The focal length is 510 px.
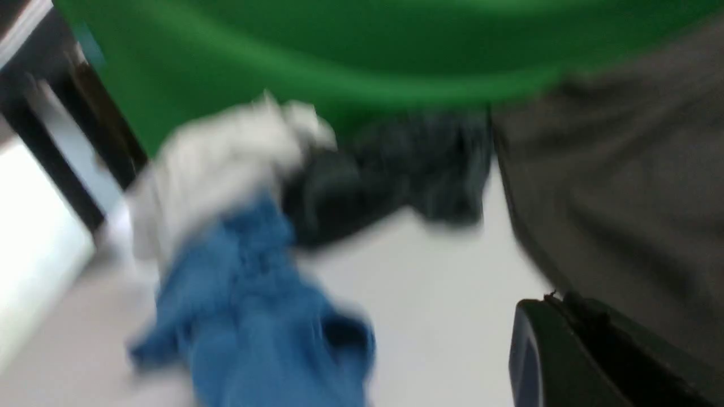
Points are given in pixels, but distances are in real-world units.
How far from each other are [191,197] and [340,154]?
0.171 metres

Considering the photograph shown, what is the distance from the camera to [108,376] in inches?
20.09

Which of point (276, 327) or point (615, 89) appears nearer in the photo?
point (276, 327)

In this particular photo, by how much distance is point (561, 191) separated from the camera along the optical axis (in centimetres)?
46.2

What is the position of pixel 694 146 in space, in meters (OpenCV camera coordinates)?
(0.281, -0.054, 0.436)

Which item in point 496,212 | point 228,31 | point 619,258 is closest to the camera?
point 619,258

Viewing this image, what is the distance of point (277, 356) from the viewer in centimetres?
37.4

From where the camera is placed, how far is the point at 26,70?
668 millimetres

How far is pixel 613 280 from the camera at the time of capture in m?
0.355

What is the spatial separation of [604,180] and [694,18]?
0.311 m

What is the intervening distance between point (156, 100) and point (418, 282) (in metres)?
0.412

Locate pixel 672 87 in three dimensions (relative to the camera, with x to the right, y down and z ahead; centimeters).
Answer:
(30.8, -12.2, 51.3)

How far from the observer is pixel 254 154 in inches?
20.95

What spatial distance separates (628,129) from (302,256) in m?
0.351

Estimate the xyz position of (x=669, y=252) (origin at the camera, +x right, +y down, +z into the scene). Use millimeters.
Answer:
(209, 29, 350)

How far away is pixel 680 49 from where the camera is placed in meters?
0.548

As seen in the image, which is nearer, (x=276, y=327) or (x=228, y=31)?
(x=276, y=327)

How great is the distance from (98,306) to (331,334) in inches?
16.23

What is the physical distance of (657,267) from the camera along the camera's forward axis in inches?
13.65

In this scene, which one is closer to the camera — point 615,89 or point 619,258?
point 619,258

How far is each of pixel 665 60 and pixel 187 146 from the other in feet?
1.700

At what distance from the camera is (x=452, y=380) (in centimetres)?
34.5

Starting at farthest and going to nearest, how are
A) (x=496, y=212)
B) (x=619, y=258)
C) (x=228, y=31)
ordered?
1. (x=228, y=31)
2. (x=496, y=212)
3. (x=619, y=258)
